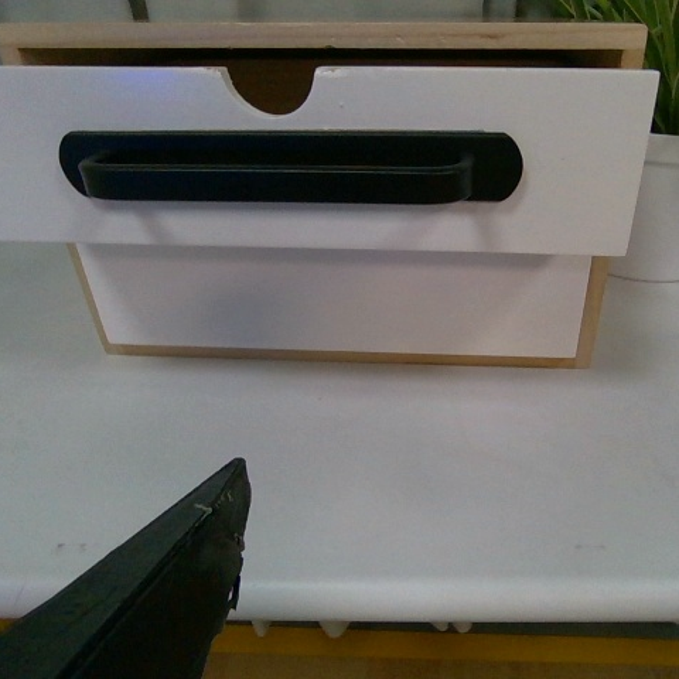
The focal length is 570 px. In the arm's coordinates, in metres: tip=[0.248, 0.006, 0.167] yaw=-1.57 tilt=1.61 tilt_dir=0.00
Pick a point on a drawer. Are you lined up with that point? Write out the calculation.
Drawer: pixel (570, 156)
Going straight down, the gripper lands: below the picture
Gap right in the picture: about 0.057 m
Gap up in the picture: about 0.175 m
Picture right, in the arm's axes = (cos(yaw), sin(yaw)) = (cos(-1.57), sin(-1.57)) = (0.001, -1.000)
Picture up, in the arm's axes = (-sin(yaw), cos(yaw)) = (1.000, 0.001)
Move = gap right * picture right + gap up * picture up = 0.057 * (0.001, -1.000) + 0.175 * (1.000, 0.001) = (0.175, -0.057) m
Target = tip + move = (0.248, 0.006) + (0.175, -0.057) = (0.423, -0.051) m
Distance to move = sqrt(0.175^2 + (-0.057)^2) = 0.184 m
Lined up (within 0.02 m)? 0.184 >= 0.02, so no
